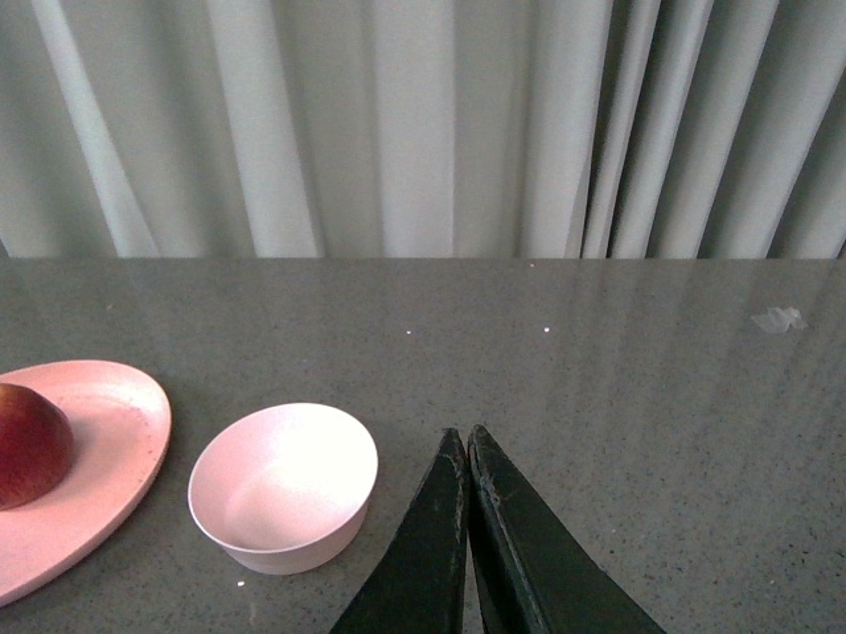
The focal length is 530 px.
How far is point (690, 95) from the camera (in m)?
0.589
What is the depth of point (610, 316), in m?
0.581
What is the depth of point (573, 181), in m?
0.623
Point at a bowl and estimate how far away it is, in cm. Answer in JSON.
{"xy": [280, 488], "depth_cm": 37.8}
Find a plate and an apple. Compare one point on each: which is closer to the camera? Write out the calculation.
Plate: at (115, 408), depth ≈ 44.9 cm
Apple: at (36, 436), depth ≈ 35.8 cm
Depths: 35.8 < 44.9
Closer to the camera: apple
